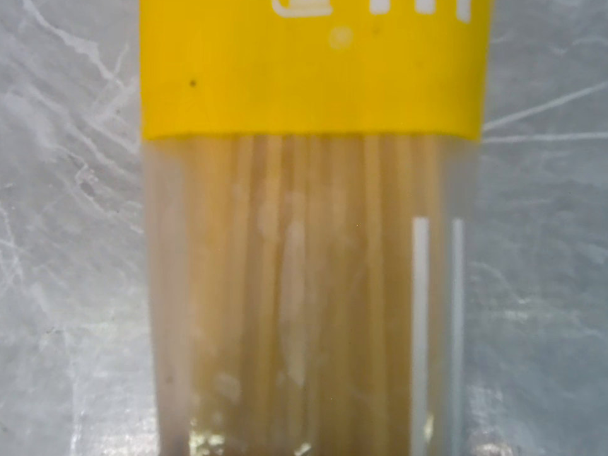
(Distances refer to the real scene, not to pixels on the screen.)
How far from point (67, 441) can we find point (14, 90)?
0.301 ft

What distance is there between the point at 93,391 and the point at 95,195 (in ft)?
0.165

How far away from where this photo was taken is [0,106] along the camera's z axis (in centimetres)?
11.6

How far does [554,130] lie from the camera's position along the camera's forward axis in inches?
3.84

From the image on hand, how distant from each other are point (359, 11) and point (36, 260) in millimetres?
106

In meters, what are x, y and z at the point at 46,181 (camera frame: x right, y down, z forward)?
(-0.070, -0.012, 0.116)

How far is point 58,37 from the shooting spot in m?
0.111

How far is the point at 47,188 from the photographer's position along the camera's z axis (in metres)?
0.116

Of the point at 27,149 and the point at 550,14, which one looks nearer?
the point at 550,14

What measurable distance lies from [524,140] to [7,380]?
0.150 m

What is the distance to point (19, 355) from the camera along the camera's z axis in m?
0.123

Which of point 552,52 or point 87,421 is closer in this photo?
point 552,52

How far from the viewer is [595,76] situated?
3.73 inches

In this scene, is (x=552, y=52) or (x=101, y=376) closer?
(x=552, y=52)

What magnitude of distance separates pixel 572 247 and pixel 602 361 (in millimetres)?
26

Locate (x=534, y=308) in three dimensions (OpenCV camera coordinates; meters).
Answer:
(0.056, 0.018, 0.103)

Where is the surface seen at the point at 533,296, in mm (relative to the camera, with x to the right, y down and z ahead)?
(55, 15, 103)

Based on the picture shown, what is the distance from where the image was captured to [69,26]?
0.362 ft

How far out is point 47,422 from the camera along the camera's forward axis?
0.125 m

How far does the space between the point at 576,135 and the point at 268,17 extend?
0.251ft

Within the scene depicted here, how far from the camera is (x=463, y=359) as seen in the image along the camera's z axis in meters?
0.107
